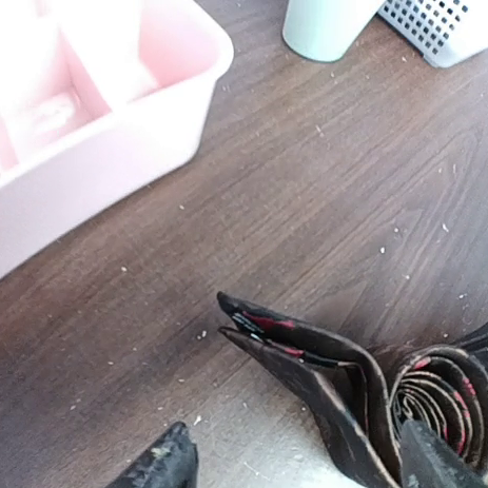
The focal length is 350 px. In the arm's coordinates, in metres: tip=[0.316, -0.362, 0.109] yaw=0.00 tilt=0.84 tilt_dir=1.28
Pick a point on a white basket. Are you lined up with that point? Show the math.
White basket: at (449, 27)
Spot straight below the gripper: (247, 414)
Offset right in the picture ≈ 0.166 m
Offset up in the picture ≈ 0.326 m
Picture right, in the arm's axes = (cos(yaw), sin(yaw)) = (cos(0.00), sin(0.00)) = (1.000, 0.000)
Picture up, in the arm's axes = (-sin(yaw), cos(yaw)) = (0.000, 1.000)
Move = offset right × picture right + offset up × picture up = 0.166 × (1.000, 0.000) + 0.326 × (0.000, 1.000) = (0.166, 0.326) m
New position = tip + move = (0.316, -0.362) + (0.166, 0.326) = (0.482, -0.036) m
Length of the move = √(0.166² + 0.326²) = 0.366 m
Lined up (within 0.02 m)? 0.366 ≥ 0.02, so no
